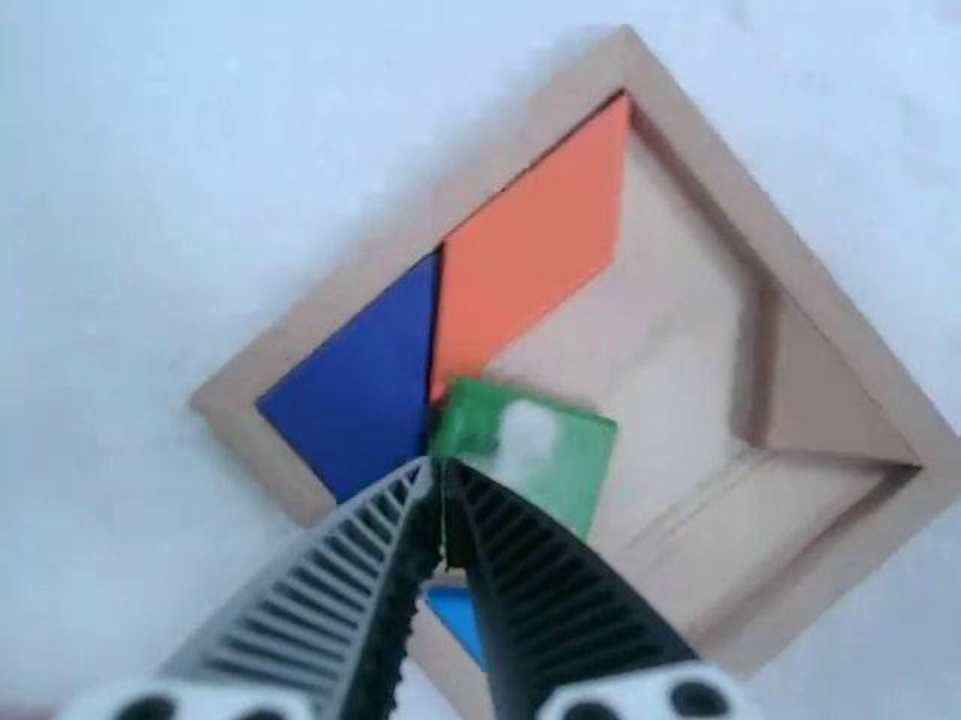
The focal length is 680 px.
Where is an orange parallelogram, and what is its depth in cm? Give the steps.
Location: (535, 248)
Opposite edges: (491, 199), (571, 295)
Size in the image = √((571 - 491)² + (295 - 199)²) = 125 px
Real size ≈ 2.6 cm
Distance = focal length · real size / size in the image = 680 · 2.6 / 125 = 14.1 cm
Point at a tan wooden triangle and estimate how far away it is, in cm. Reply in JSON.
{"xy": [811, 398], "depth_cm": 14.9}
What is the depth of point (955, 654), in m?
0.15
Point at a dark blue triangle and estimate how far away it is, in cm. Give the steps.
Location: (361, 398)
Opposite edges: (344, 326), (427, 423)
Size in the image = √((427 - 344)² + (423 - 326)²) = 128 px
Real size ≈ 2.7 cm
Distance = focal length · real size / size in the image = 680 · 2.7 / 128 = 14.3 cm
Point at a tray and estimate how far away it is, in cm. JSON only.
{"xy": [783, 228], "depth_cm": 14.7}
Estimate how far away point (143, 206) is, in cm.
14.8
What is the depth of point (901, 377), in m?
0.15
